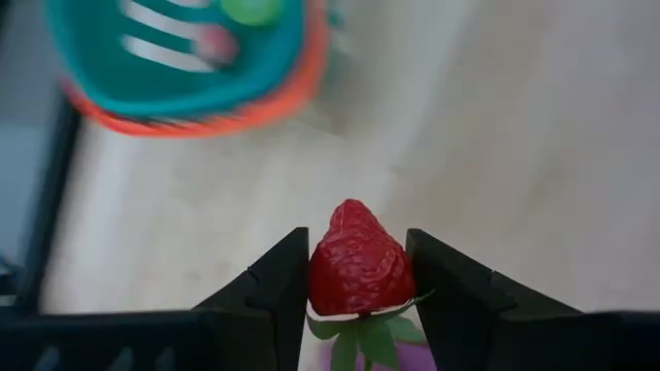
From where the picture was taken, the surface at 67,171 is about 334 mm away.
In this image, the depth of the surface at 429,161 is roughly 220 mm.
The surface at 67,171 lies at a distance from the surface at 374,23 of about 330 mm.
The distance between the lens and the surface at 638,200 is 183 mm.
The surface at 499,276 is at a depth of 72 mm.
Depth comparison of the surface at 446,141 and the surface at 43,199: the farther is the surface at 43,199.
